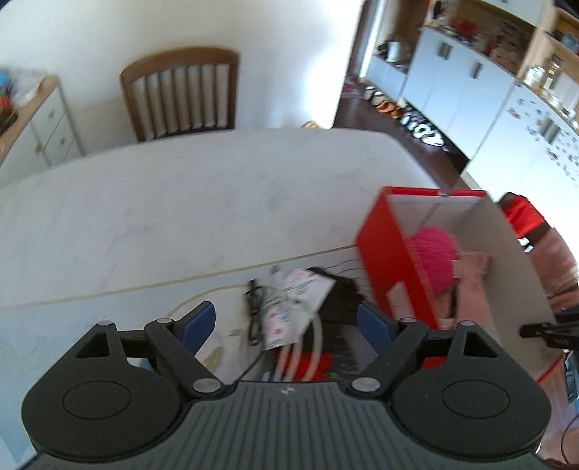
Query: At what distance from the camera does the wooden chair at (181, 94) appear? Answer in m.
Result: Depth: 0.902 m.
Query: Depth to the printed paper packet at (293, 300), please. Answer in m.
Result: Maybe 0.278 m.
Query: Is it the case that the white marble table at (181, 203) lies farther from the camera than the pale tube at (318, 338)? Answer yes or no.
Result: yes
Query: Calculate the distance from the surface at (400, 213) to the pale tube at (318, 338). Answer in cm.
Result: I'd say 19.5 cm.
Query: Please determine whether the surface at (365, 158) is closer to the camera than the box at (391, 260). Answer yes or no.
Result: no
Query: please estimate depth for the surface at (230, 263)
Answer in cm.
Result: 33.4 cm, roughly.
